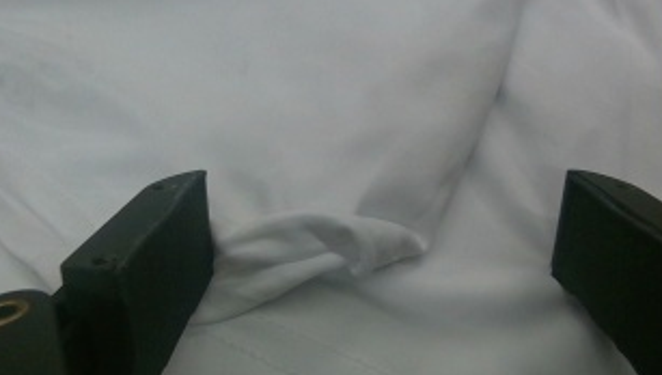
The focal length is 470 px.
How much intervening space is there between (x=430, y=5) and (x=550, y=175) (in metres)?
0.059

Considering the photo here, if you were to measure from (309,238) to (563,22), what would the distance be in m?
0.085

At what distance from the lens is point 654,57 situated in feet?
0.394

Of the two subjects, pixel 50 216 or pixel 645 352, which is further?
pixel 50 216

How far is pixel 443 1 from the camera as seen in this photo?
0.404ft

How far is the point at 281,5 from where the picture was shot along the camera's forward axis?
13.4 cm

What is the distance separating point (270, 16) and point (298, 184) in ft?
0.198

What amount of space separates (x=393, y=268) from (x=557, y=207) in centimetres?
3.5

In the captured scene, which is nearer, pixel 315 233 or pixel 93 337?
pixel 93 337

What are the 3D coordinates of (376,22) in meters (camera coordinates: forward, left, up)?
(0.124, -0.012, 0.045)

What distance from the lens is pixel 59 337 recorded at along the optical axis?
2.27 inches

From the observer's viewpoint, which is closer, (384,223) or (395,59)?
(384,223)

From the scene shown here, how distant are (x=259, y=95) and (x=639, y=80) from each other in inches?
3.82

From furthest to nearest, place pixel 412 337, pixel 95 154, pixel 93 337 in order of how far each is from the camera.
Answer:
pixel 95 154, pixel 412 337, pixel 93 337

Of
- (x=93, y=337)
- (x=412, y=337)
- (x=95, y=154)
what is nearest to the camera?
(x=93, y=337)

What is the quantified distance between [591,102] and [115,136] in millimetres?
108

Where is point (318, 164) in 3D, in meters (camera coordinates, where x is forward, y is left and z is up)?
(0.099, 0.003, 0.005)

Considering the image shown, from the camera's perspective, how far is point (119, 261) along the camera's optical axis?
0.210 feet

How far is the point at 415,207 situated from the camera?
0.306 ft

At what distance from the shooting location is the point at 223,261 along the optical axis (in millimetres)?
93

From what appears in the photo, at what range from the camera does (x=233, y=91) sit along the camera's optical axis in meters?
0.116

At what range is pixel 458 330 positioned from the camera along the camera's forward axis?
85mm

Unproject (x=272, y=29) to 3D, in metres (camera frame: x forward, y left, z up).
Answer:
(0.129, 0.016, 0.044)
